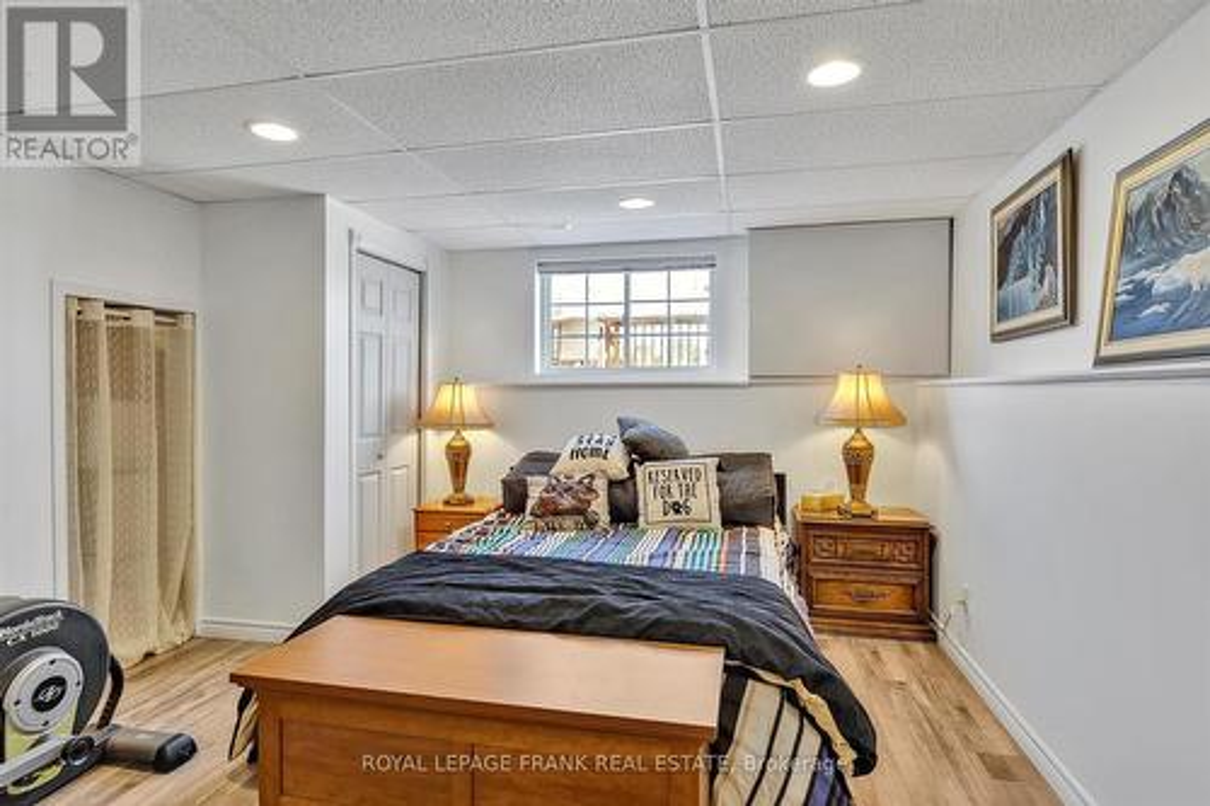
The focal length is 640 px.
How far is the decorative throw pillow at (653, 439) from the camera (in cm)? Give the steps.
Endpoints: (620, 439), (682, 439)
Real span ≈ 33.9 cm
Span in the image = 682 − 620 = 62 px
Depth = focal length × real span / span in the image = 640 × 33.9 / 62 = 349.9 cm
